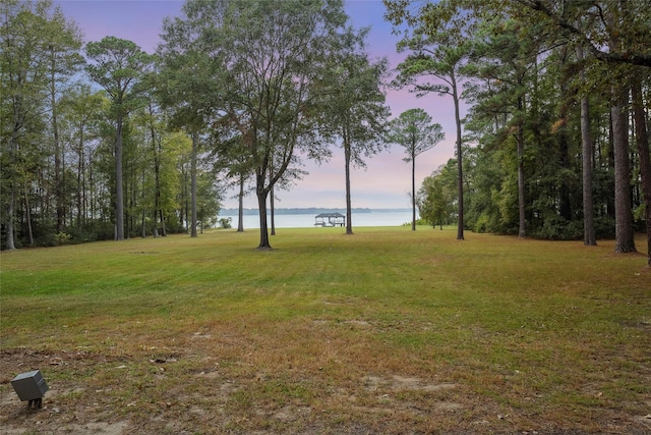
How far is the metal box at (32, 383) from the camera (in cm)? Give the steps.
Edges: (15, 391), (45, 379)
Physical size ≈ 27.3 cm
Apparent size = sqrt((45 - 15)^2 + (391 - 379)^2) = 32 px
Focal length ≈ 370 px
Distance from the camera = focal length * physical size / apparent size = 370 * 27.3 / 32 = 315.7 cm
